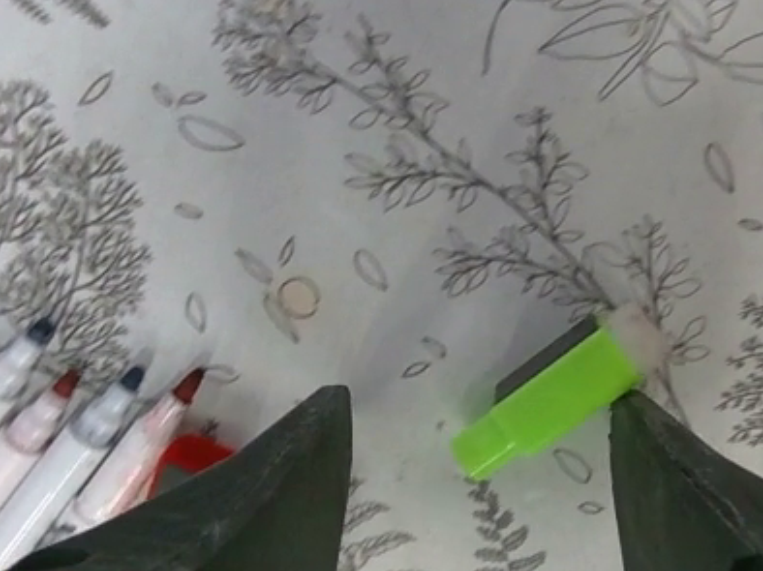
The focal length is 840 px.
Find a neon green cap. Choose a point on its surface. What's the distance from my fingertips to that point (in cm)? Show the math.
Where the fingertips would meet: pixel (478, 406), depth ≈ 14.9 cm
Neon green cap: pixel (593, 374), depth ≈ 14.5 cm
Forward = object depth − fingertip depth = 14.5 − 14.9 = -0.4 cm
Right of the fingertips ≈ 2.0 cm
Down from the fingertips ≈ -0.6 cm
Total distance = √(forward² + right² + down²) = √((-0.4)² + 2.0² + (-0.6)²) = 2.1 cm
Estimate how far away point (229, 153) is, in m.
0.145
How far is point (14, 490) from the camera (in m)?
0.156
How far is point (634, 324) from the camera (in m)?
0.149
